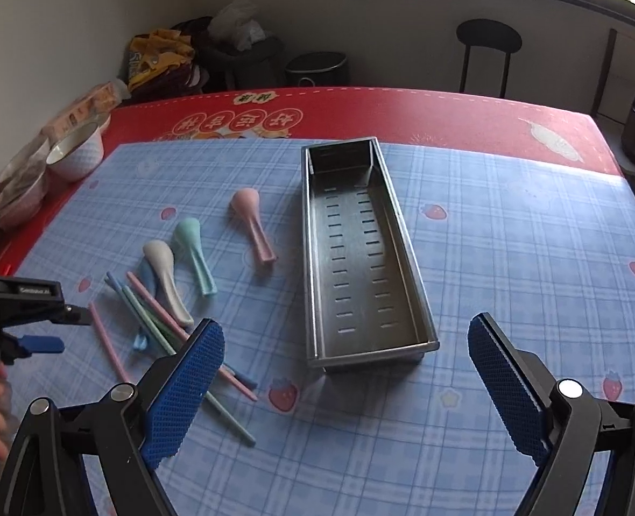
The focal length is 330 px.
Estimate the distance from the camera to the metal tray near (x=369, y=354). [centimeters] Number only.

22.8

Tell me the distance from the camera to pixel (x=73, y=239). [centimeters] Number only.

44.3

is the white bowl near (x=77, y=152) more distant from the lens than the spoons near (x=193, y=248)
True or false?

True.

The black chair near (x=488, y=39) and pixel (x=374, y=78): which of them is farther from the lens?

pixel (x=374, y=78)

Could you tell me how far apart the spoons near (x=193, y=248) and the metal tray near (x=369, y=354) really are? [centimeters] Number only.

24.0

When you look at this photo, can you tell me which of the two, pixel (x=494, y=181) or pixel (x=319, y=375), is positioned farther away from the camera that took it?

pixel (x=494, y=181)

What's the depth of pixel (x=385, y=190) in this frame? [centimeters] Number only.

34.6

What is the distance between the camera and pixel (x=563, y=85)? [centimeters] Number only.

91.9

